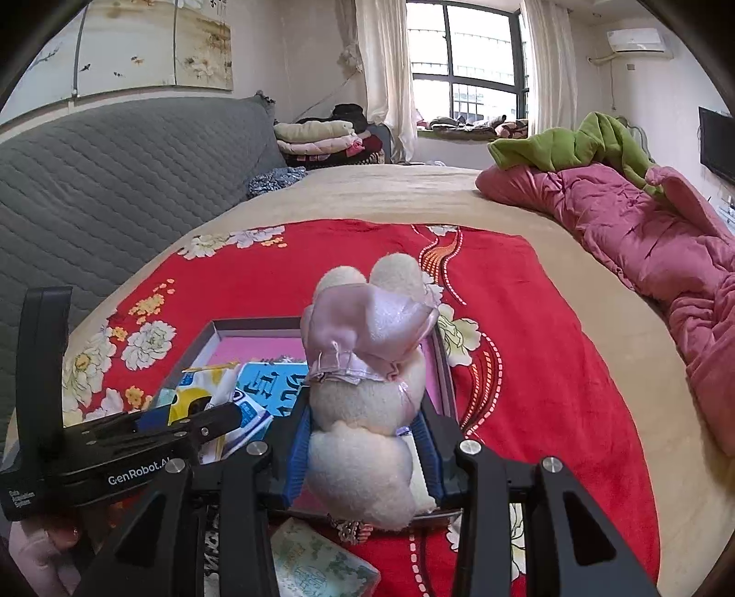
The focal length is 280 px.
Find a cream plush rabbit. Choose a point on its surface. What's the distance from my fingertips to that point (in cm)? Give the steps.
Where the fingertips would meet: pixel (367, 399), depth ≈ 12.9 cm
Cream plush rabbit: pixel (363, 332), depth ≈ 9.3 cm
Forward = object depth - fingertip depth = 9.3 - 12.9 = -3.6 cm
Right of the fingertips ≈ -0.2 cm
Down from the fingertips ≈ -3.3 cm
Total distance = √(forward² + right² + down²) = √((-3.6)² + (-0.2)² + (-3.3)²) = 4.9 cm
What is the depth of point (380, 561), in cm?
14.4
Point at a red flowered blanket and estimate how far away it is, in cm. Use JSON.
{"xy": [537, 392], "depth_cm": 24.8}
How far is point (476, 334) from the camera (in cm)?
32.0
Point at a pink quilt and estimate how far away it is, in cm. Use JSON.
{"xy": [588, 195], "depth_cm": 54.5}
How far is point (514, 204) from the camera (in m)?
0.80
